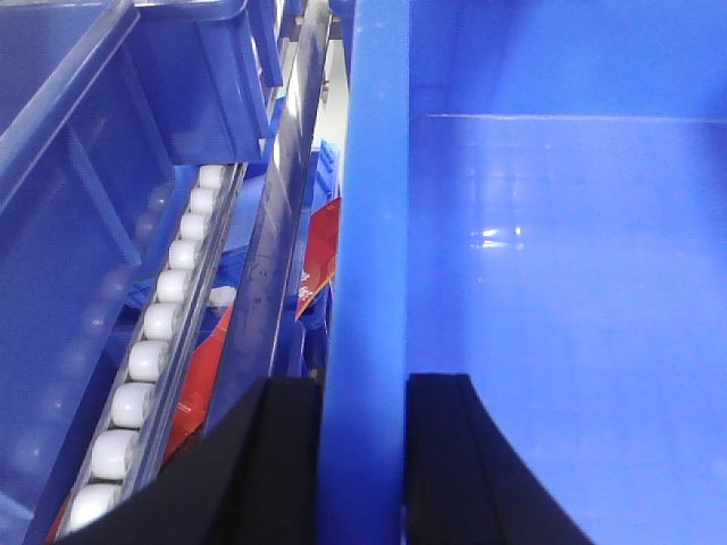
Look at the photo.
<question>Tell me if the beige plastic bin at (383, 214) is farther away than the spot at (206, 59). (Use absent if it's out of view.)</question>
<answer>absent</answer>
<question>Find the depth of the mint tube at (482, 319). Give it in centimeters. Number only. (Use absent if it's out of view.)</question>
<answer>absent</answer>
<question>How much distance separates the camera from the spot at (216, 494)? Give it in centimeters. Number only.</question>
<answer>7.2</answer>
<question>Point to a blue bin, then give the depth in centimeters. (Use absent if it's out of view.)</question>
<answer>(545, 285), 29.2 cm</answer>
